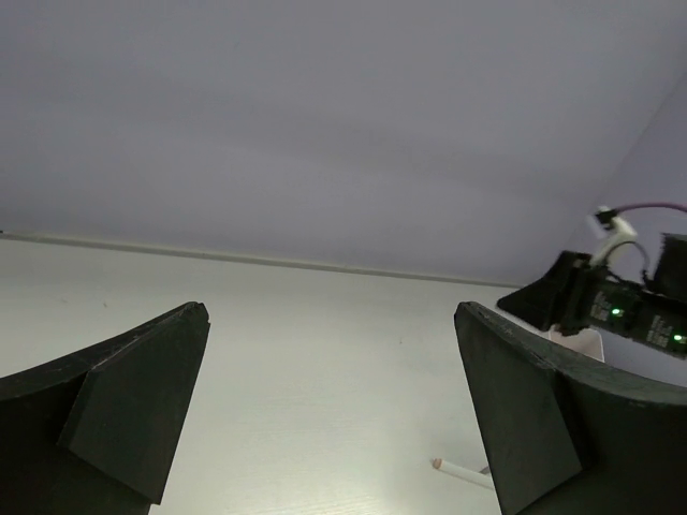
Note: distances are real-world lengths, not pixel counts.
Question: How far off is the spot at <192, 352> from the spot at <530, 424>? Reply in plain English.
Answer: In the real scene, the spot at <530, 424> and the spot at <192, 352> are separated by 102 mm, point to point.

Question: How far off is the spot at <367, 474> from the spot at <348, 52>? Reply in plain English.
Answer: In the real scene, the spot at <348, 52> and the spot at <367, 474> are separated by 610 mm, point to point.

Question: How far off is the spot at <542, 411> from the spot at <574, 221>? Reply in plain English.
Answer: In the real scene, the spot at <574, 221> and the spot at <542, 411> are separated by 1062 mm, point to point.

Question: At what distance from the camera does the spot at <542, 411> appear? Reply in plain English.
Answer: The scene depth at the spot at <542, 411> is 86 mm.

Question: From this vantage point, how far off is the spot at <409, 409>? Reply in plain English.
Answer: Seen from the camera, the spot at <409, 409> lies at a depth of 611 mm.

